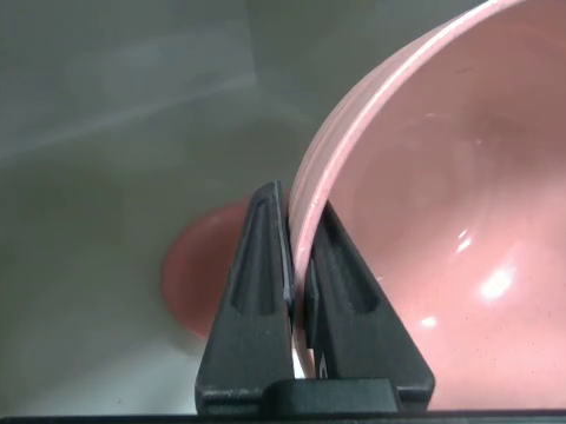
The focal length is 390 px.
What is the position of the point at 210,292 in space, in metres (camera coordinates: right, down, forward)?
(-0.061, 0.068, 0.324)

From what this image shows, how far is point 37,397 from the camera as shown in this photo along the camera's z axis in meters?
0.264

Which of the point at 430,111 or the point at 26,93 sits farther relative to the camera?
the point at 26,93

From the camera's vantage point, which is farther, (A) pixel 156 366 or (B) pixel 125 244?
(B) pixel 125 244

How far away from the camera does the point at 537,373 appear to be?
15.4 centimetres

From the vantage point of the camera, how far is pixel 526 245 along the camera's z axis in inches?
6.62

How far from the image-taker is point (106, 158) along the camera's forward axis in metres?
0.505

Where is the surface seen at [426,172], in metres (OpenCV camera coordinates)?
(0.055, -0.015, 0.156)

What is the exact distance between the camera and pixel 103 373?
0.917 feet

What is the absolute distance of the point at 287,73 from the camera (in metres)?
0.620

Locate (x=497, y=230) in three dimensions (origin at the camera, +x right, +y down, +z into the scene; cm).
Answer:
(9.0, 0.8, 16.9)

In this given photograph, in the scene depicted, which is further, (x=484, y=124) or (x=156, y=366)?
(x=156, y=366)

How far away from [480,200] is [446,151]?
1.14 inches

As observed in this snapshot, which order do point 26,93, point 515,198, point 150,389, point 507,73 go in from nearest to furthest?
point 507,73
point 515,198
point 150,389
point 26,93

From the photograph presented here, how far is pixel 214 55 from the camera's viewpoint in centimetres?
61.4

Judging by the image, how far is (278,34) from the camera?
0.606m

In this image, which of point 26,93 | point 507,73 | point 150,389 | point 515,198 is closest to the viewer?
point 507,73

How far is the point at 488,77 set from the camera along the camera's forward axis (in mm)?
135

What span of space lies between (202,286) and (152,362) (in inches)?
2.77

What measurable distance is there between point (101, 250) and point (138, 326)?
0.345 ft

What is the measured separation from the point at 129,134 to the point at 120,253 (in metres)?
0.219

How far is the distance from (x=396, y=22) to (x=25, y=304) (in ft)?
1.480
